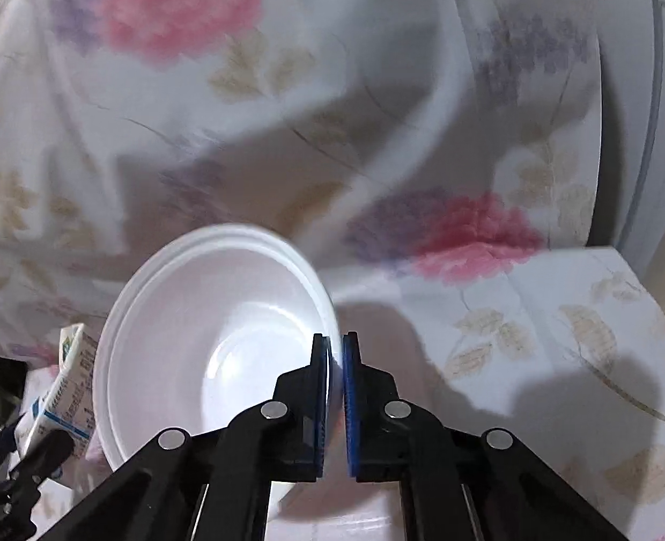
As seen in the photo, which lies farther from the camera: point (164, 31) or point (66, 143)? Reply in plain English.
Between point (164, 31) and point (66, 143), the greater distance from the camera belongs to point (66, 143).
From this vantage point, how far off is point (66, 309)? No need to be exact. Reply in plain English.
The camera is separated from point (66, 309) by 232 mm.
Tell me if point (160, 126) is nearer to the camera than 80 mm.
no
Point (575, 269) is how far from point (164, 31)? No need to be exact. Reply in plain English.
The straight-line distance between point (164, 31) and point (575, 269) is 269 mm.
Report the depth value at point (575, 269). No need to be exact. Reply in plain English.
Measured from the camera, point (575, 269) is 166 mm away.
Estimate the distance that separates point (111, 374) and point (160, 126). No need to be exact. Reply in plain English.
The estimated distance from point (160, 126) to point (111, 374) is 142 mm.
At what distance from the camera does point (271, 317) appear? No need to be exact. Reply in plain English.
Point (271, 317) sits 185 mm from the camera.
Camera-to-point (111, 374) range? No need to be exact. Reply in plain English.
Point (111, 374) appears at a camera distance of 154 mm.
